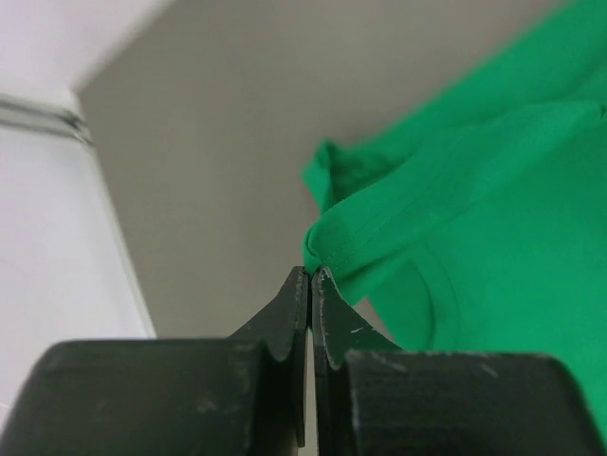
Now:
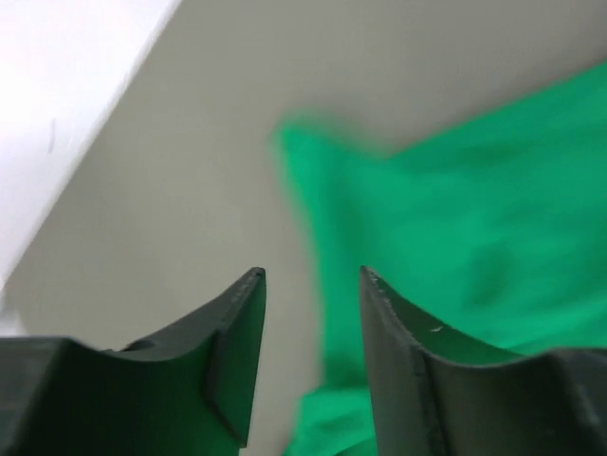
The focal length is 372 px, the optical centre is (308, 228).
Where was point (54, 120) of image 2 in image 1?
out of view
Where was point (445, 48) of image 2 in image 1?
out of view
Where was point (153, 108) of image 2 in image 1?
out of view
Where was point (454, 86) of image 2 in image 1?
out of view
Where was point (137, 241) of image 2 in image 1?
[292, 28]
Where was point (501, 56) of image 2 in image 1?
out of view
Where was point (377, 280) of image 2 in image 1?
on the gripper
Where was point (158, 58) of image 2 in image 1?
out of view
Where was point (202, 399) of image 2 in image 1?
on the gripper
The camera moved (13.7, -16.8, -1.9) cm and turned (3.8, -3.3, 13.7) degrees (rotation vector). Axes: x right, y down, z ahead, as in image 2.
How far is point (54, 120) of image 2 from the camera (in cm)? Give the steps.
Same point in image 1: out of view, so can't triangulate
Estimated depth ~ 34.4 cm
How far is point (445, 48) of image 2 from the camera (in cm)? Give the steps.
Same point in image 1: out of view, so can't triangulate
Estimated depth ~ 22.5 cm
